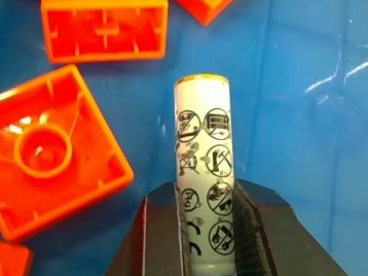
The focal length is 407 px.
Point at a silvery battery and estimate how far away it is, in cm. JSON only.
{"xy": [204, 133], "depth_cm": 10.2}
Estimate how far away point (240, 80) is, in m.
0.130
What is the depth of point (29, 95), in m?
0.105
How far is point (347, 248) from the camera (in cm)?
11.8
